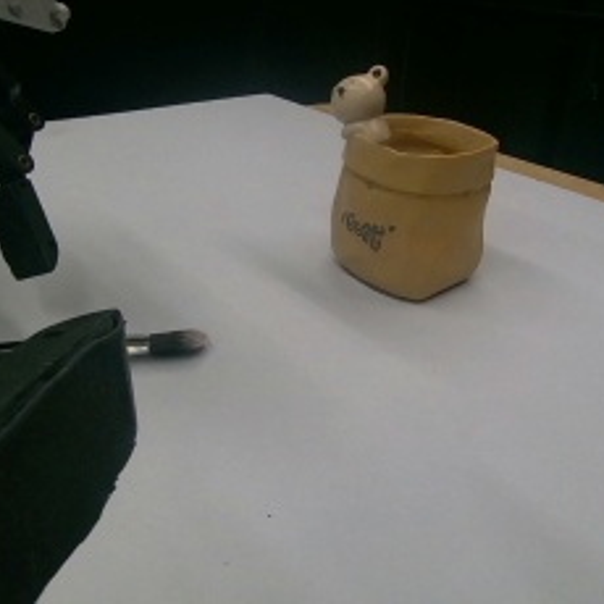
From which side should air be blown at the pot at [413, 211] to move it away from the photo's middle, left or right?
left

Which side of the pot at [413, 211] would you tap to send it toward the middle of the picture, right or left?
right

